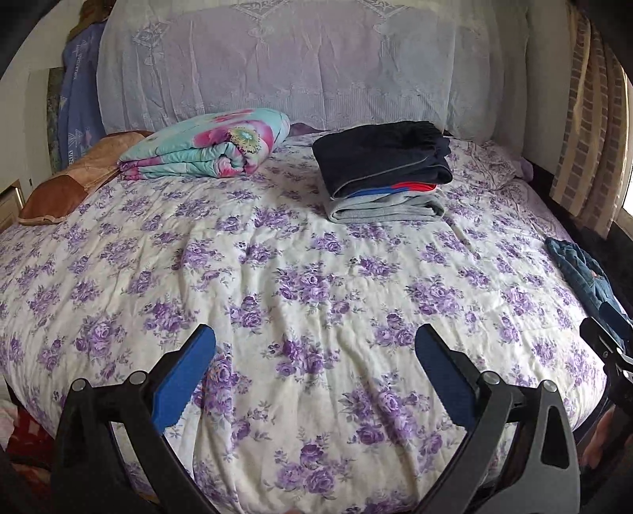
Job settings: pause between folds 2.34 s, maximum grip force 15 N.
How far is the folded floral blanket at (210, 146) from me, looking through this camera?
19.2 inches
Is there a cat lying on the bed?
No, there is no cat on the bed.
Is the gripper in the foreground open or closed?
The gripper is open, with its two jaws spread apart.
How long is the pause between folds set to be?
The pause between folds is set to 2.34 s.
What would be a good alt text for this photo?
Folded fabrics rest on a bed with a purple floral sheet, seen from behind a gripper's two jaws.
